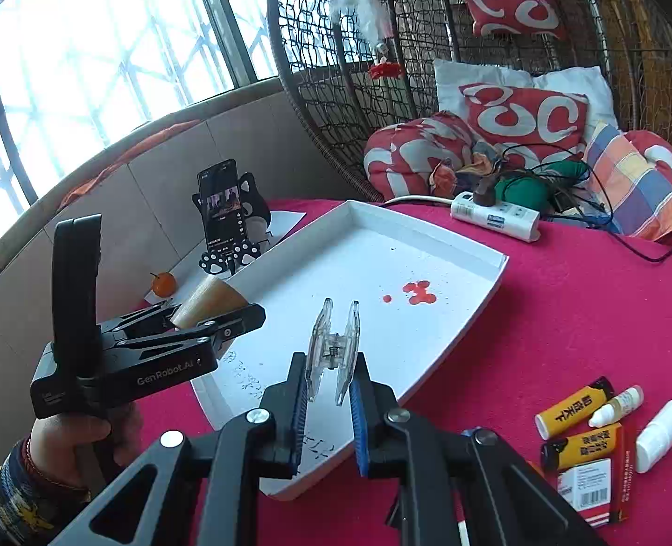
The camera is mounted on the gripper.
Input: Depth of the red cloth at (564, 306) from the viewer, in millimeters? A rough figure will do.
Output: 230
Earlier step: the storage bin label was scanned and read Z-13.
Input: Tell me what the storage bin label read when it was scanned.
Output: Z-13
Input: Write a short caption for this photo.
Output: Robot grippers over a white tray
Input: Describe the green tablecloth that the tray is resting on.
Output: The tablecloth is actually bright pink, not green.
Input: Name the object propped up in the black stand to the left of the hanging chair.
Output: A smartphone
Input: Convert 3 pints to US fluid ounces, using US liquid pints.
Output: Three US liquid pints equal 48 US fluid ounces.
